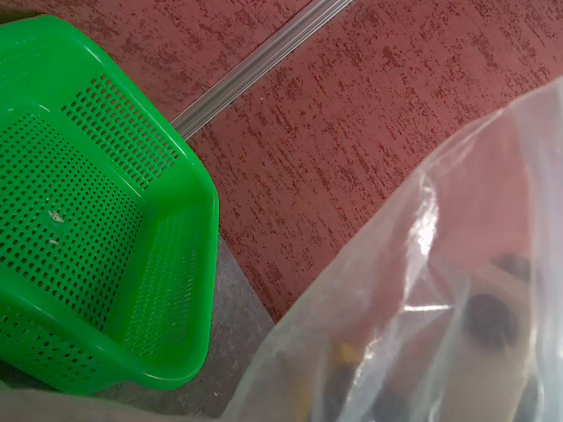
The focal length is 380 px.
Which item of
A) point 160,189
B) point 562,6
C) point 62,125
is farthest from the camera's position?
point 562,6

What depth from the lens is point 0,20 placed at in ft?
1.440

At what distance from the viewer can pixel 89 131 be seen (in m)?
0.531

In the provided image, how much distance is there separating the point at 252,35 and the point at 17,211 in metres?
0.487

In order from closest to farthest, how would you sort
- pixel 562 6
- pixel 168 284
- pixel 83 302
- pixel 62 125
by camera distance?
pixel 83 302, pixel 168 284, pixel 62 125, pixel 562 6

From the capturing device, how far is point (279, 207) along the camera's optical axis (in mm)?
794

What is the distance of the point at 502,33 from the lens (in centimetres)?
68.0

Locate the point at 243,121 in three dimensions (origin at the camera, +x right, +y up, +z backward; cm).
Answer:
(-7.3, 16.7, -81.4)

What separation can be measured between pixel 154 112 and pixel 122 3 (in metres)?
0.120

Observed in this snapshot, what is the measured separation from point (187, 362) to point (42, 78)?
363 mm

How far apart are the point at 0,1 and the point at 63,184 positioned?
6.78 inches

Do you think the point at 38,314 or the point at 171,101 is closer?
the point at 38,314

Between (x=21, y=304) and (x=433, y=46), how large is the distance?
0.730m

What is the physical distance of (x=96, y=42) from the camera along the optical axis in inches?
20.87

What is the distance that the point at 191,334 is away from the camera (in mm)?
344

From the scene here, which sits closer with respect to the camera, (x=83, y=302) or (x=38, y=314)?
(x=38, y=314)

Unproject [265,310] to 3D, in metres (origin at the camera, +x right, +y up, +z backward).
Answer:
(-0.028, -0.182, -0.729)

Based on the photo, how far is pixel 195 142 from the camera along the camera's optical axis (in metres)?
0.841

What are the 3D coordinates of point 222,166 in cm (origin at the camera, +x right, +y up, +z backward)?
(-11.9, 8.4, -82.7)

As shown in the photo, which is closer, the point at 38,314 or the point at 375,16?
the point at 38,314

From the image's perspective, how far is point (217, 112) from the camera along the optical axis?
2.670ft

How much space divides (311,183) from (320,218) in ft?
0.225

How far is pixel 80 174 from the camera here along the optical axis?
49.8 centimetres
